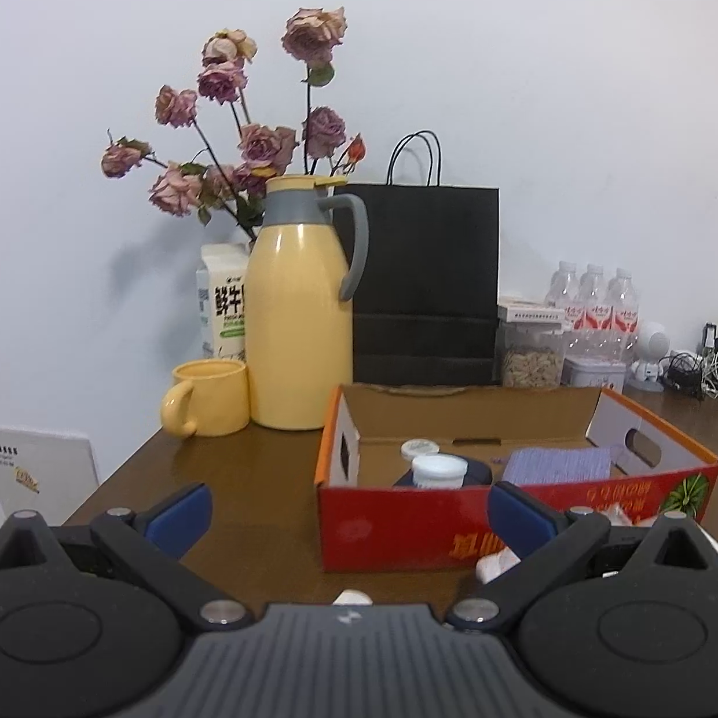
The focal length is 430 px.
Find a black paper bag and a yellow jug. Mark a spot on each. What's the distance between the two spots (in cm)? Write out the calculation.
Black paper bag: pixel (425, 301), depth ~ 63.3 cm
Yellow jug: pixel (300, 285), depth ~ 48.8 cm
Gap in the image plane ~ 17.1 cm
Depth gap = 63.3 - 48.8 = 14.5 cm
Straight-line distance = sqrt(gap in the image plane**2 + depth gap**2) = sqrt(17.1**2 + 14.5**2) = 22.4 cm
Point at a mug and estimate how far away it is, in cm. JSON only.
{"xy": [207, 400], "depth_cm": 49.5}
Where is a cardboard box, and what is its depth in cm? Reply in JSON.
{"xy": [374, 523], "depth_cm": 26.2}
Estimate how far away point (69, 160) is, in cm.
68.5
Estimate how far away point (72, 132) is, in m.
0.668
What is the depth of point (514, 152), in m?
0.662
